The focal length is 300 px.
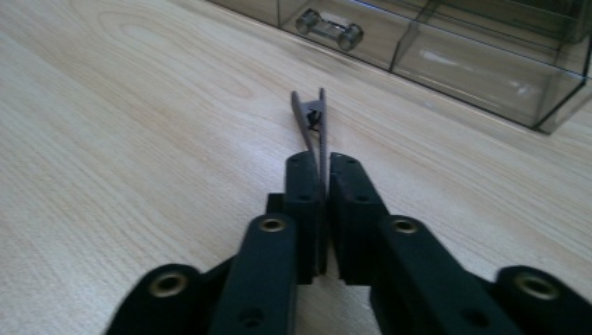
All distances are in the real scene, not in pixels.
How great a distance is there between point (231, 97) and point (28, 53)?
120 mm

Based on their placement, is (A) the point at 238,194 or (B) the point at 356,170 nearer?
(B) the point at 356,170

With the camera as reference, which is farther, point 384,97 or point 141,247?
point 384,97

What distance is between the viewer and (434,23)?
186 millimetres

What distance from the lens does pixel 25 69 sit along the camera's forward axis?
0.158 meters

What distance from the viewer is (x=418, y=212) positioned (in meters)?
0.115

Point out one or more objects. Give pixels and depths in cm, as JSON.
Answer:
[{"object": "box", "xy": [447, 48], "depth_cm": 13.2}]

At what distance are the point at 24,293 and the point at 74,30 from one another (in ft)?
0.506

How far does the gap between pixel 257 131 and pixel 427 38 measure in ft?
0.283

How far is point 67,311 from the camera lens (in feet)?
0.307

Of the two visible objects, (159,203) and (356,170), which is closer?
(356,170)

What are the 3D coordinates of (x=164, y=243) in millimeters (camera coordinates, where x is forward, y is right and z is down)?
(107, -46, 27)

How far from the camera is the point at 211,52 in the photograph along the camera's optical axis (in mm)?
168

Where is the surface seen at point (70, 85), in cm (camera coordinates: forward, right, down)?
(15.2, -11.3, -4.2)

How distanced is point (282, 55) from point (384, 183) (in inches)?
3.65

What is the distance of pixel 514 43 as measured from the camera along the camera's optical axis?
0.174 meters

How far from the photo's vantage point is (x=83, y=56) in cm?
16.4

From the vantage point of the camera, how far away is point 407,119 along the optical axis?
0.467ft
